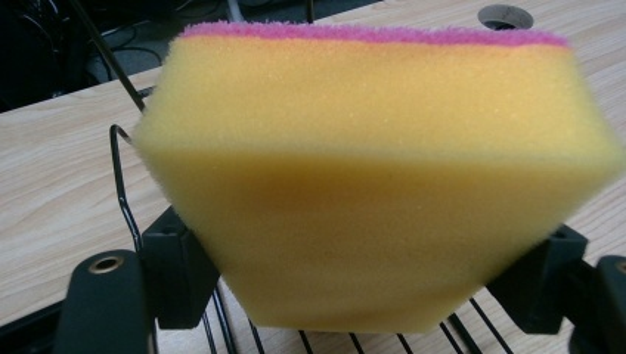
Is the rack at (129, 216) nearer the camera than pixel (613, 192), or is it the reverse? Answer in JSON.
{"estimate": "rack at (129, 216)"}

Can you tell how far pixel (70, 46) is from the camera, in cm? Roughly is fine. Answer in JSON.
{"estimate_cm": 120}

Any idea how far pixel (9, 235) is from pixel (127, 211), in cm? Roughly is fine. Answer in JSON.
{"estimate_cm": 12}

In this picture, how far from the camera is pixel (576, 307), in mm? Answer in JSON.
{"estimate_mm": 65}

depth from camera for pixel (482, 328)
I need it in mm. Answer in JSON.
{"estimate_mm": 158}

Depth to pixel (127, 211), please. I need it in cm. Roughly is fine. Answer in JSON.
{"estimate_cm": 15}

